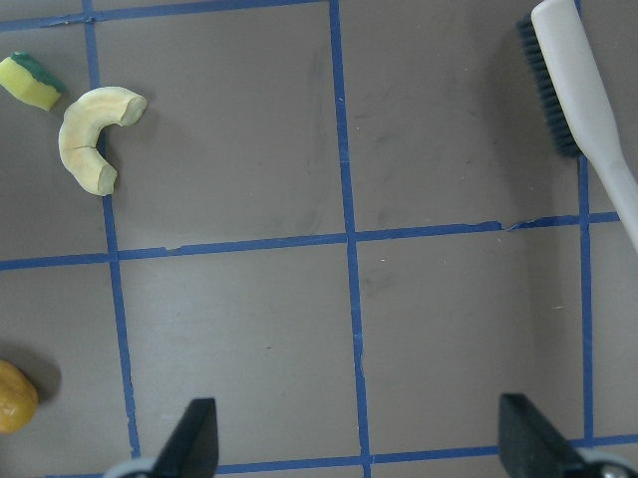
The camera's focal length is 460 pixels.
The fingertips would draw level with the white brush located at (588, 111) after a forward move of 26.3 cm.
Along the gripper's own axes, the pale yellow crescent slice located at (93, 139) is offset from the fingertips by 23.5 cm left, 12.8 cm up and 30.1 cm forward.
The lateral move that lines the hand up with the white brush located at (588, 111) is 22.5 cm right.
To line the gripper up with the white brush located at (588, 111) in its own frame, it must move 14.9 cm up.
